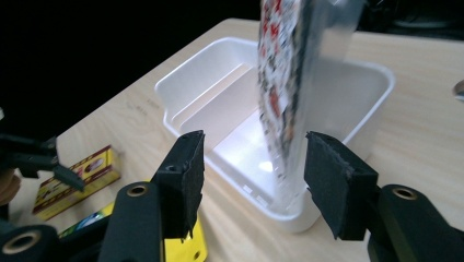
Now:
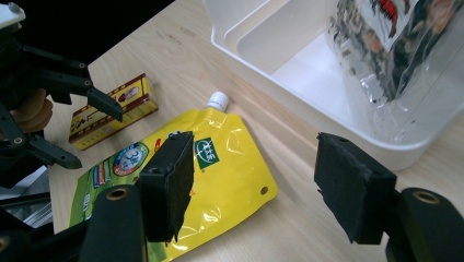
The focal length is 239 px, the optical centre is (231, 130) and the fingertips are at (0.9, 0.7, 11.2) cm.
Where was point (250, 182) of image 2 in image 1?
[187, 247]
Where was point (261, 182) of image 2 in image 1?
[195, 248]
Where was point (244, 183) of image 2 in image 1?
[183, 248]
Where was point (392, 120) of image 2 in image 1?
[287, 192]
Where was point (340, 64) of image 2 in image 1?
[265, 140]
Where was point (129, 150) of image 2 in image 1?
[90, 219]
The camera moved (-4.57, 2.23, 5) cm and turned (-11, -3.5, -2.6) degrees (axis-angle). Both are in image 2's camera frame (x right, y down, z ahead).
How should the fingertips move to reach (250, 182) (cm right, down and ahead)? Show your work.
In image 1: (187, 247)
Lens distortion: small
Corrected for the turn = (187, 247) rotated by (11, 3.5, 2.6) degrees = (201, 192)
Shift in x = 201 - 250 = -49 px
Pixels from centre = 201 - 231 = -30 px
Depth = (focal length * move right - pixels from centre * move ahead) / shift = (239 * (-4.57) - (-30) * 5) / (-49) = (-1092.23 - (-150)) / (-49) = -942.23 / (-49) = 19.2 cm
Right of the camera = (x - centre x) * depth / focal length = (250 - 231) * 19.2 / 239 = 1.5 cm
Down from the camera = (y - centre y) * depth / focal length = (182 - 130) * 19.2 / 239 = 4.2 cm
From the fingertips = (right, down, depth) - fingertips = (1.5, 4.2, 19.2) - (0.9, 0.7, 11.2) = (0.6, 3.5, 8.0) cm
Between the fingers? no
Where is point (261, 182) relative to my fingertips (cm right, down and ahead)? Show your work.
In image 1: (195, 248)
Lens distortion: small
Corrected for the turn = (195, 248) rotated by (11, 3.5, 2.6) degrees = (208, 193)
Shift in x = 208 - 261 = -53 px
Pixels from centre = 208 - 231 = -23 px
Depth = (focal length * move right - pixels from centre * move ahead) / shift = (239 * (-4.57) - (-23) * 5) / (-53) = (-1092.23 - (-115)) / (-53) = -977.23 / (-53) = 18.4 cm
Right of the camera = (x - centre x) * depth / focal length = (261 - 231) * 18.4 / 239 = 2.3 cm
Down from the camera = (y - centre y) * depth / focal length = (182 - 130) * 18.4 / 239 = 4.0 cm
From the fingertips = (right, down, depth) - fingertips = (2.3, 4.0, 18.4) - (0.9, 0.7, 11.2) = (1.4, 3.3, 7.2) cm
Between the fingers? no
